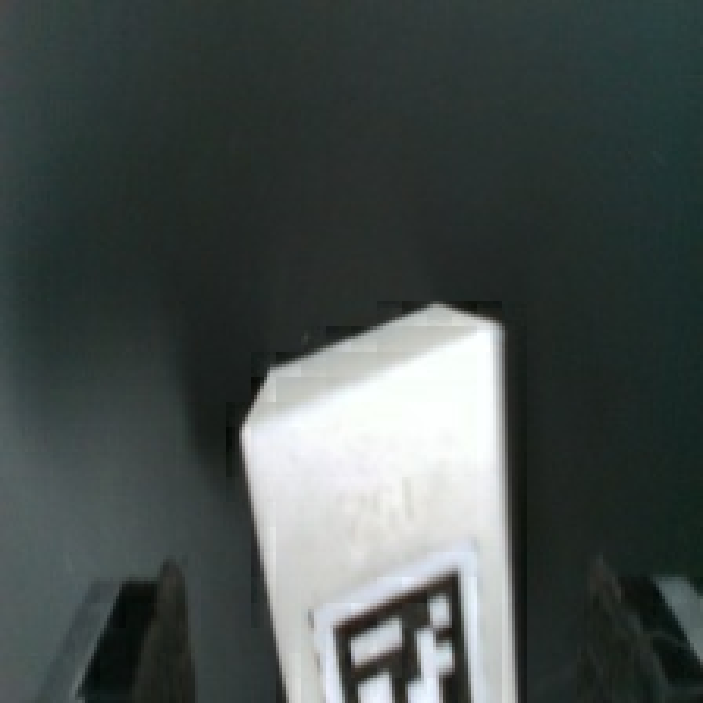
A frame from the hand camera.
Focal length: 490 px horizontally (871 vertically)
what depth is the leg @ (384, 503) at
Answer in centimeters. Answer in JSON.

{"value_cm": 7.1}

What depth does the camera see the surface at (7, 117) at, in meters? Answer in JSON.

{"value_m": 0.084}

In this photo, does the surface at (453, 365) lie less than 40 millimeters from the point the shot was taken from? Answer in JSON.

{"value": false}

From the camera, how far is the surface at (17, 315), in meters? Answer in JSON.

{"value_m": 0.091}

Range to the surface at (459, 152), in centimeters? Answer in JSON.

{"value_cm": 9.5}

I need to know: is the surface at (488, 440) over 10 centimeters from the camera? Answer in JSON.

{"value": false}

